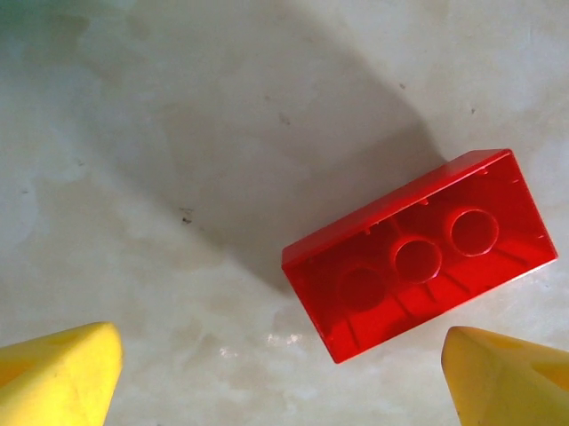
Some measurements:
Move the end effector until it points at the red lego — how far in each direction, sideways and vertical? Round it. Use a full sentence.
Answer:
Centering the claw on the red lego means moving it 4 centimetres to the right and 2 centimetres up.
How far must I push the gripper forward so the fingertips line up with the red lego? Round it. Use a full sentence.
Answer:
The approach depth from the fingertips to the red lego is about 1 centimetre.
